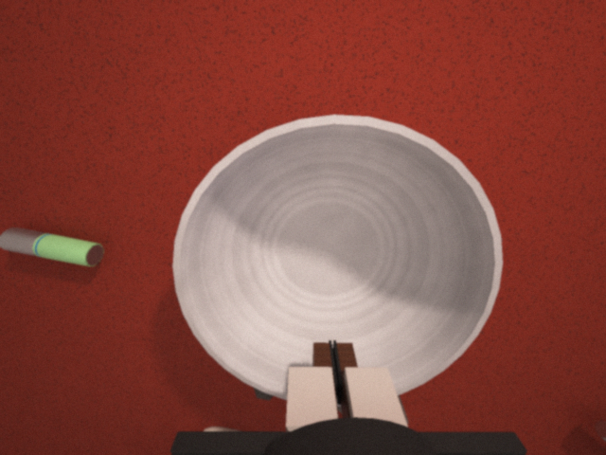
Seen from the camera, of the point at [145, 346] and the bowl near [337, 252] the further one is the point at [145, 346].
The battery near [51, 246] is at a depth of 0.149 m.
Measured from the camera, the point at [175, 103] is 0.134 m away.
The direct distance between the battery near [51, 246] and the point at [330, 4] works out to 0.198 m.
